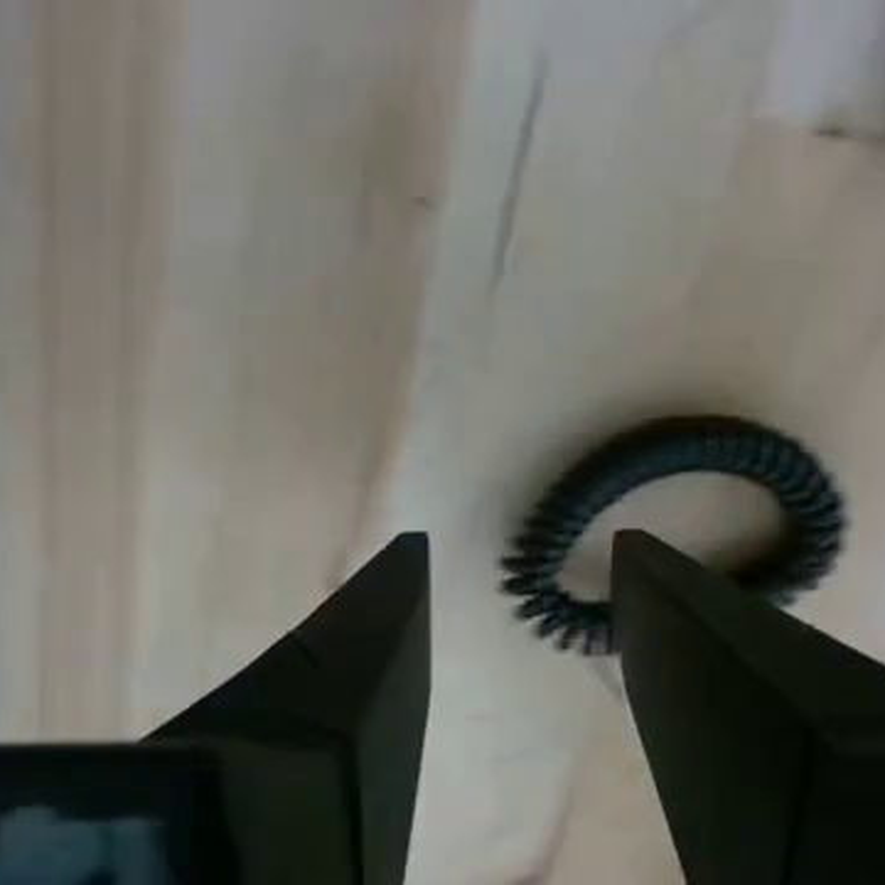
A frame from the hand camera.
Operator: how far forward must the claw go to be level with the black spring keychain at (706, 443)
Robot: approx. 2.6 cm
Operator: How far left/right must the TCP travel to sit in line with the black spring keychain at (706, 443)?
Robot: 2.9 cm to the right
